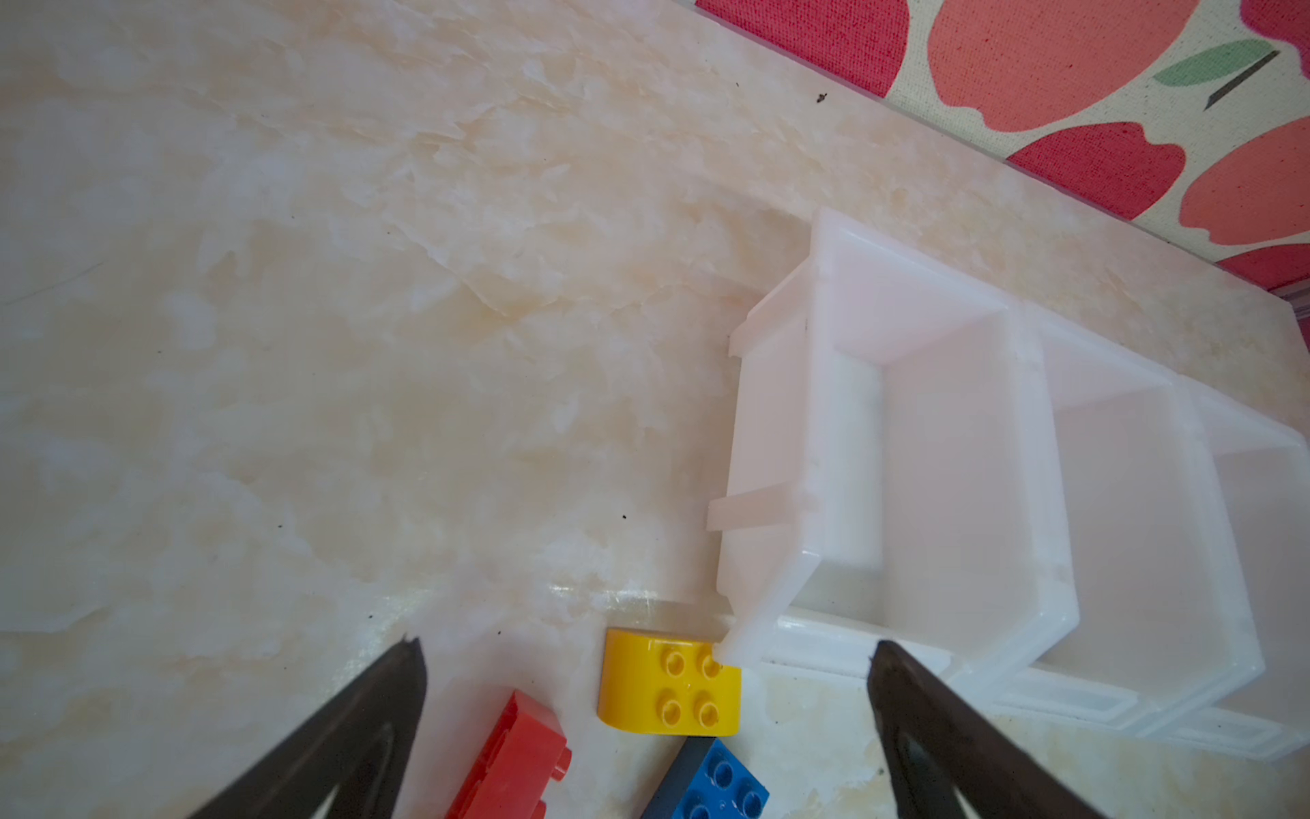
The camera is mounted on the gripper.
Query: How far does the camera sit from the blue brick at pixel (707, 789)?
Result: 0.179 m.
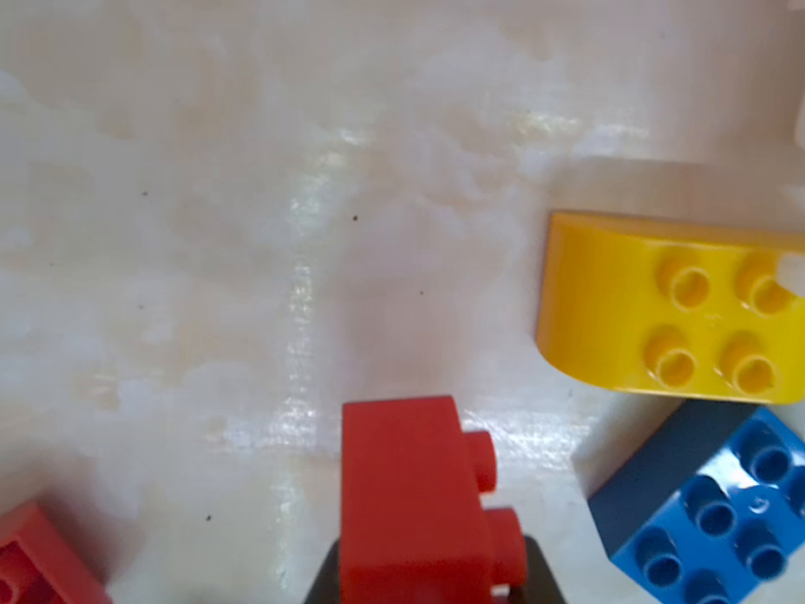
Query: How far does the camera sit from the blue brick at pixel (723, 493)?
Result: 0.127 m.
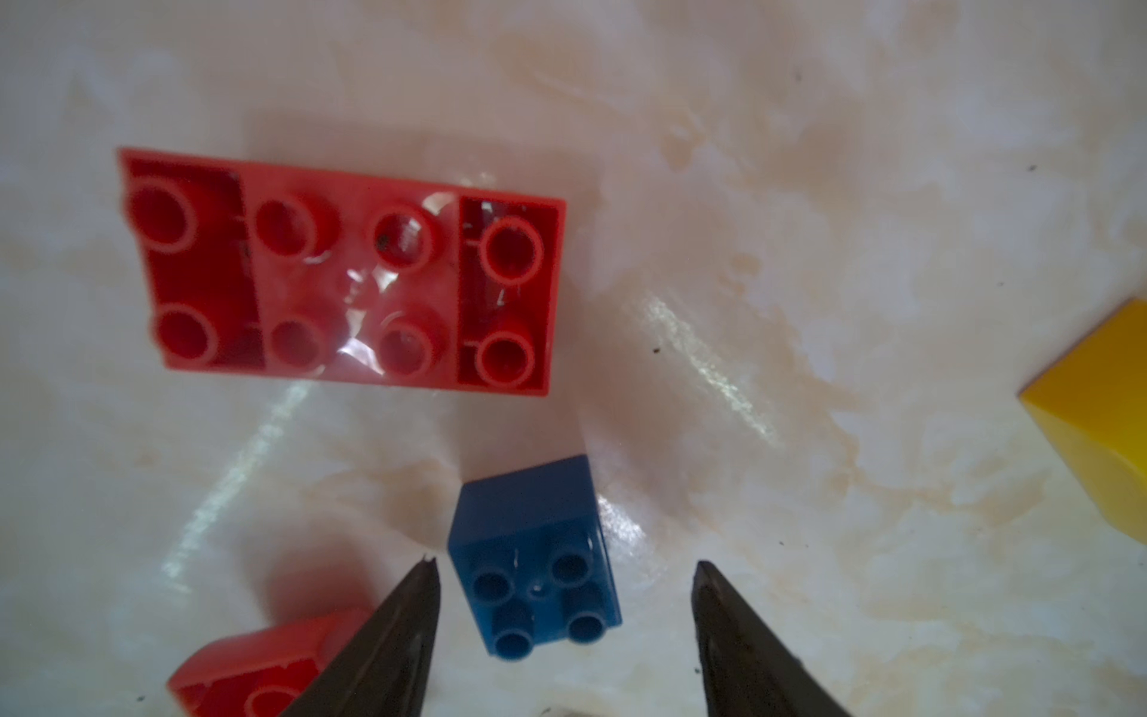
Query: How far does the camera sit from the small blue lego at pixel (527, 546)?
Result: 0.084 m.
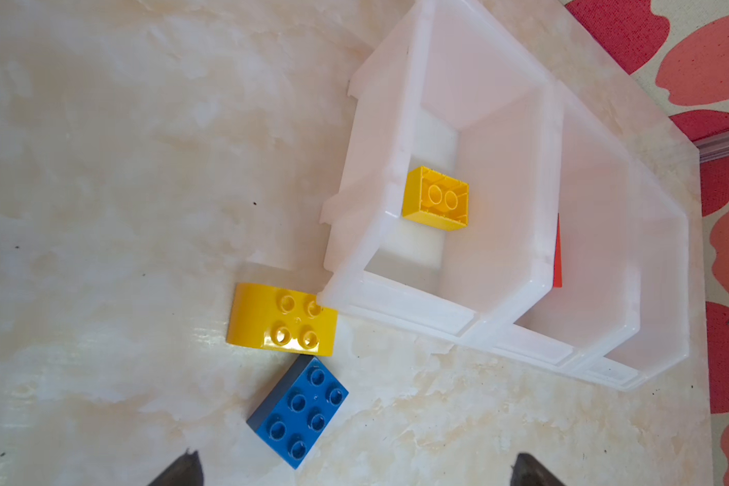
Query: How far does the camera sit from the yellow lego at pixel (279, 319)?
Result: 0.188 m.
